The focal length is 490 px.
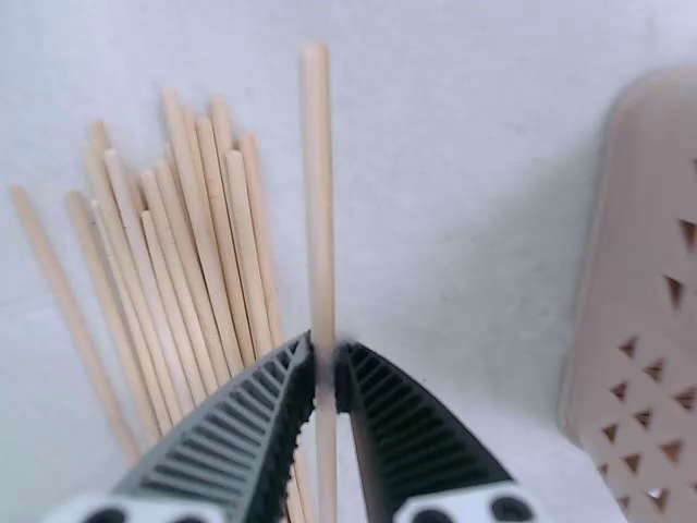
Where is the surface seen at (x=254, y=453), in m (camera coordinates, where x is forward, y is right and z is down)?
(0.090, -0.017, 0.035)

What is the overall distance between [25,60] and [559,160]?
0.189m

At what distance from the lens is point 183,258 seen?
0.189 metres

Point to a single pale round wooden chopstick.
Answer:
[317,196]

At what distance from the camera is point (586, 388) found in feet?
0.594

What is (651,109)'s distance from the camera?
151 millimetres

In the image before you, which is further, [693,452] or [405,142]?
[405,142]

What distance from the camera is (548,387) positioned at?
19.5 centimetres

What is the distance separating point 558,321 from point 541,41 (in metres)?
0.100

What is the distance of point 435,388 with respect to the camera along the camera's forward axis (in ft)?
0.647

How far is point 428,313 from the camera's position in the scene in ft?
0.621

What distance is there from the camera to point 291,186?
17.9cm

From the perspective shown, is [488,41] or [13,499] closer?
[488,41]

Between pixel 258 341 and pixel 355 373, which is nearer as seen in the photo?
pixel 355 373

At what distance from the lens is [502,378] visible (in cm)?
19.5

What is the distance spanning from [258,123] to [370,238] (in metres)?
0.057

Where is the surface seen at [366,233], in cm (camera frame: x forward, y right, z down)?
(18.3, 0.7, -1.1)

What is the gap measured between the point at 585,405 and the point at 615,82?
0.114 m
